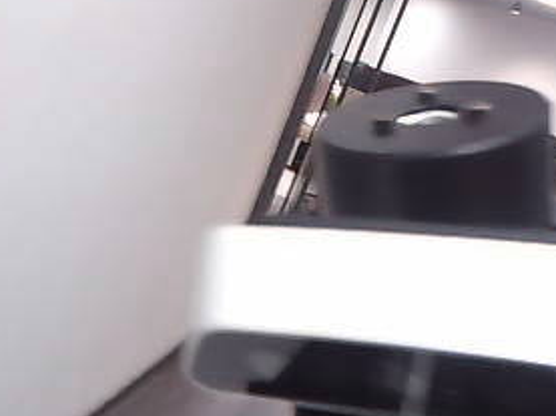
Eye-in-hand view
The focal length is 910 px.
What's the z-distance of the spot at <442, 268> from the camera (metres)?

0.14 m

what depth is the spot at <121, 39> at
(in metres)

1.54 m

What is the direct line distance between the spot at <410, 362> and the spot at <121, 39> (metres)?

1.45 m

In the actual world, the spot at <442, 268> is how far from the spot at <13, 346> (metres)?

1.54 m

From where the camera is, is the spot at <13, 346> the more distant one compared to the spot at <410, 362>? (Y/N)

Y

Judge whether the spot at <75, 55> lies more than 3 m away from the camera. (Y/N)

N

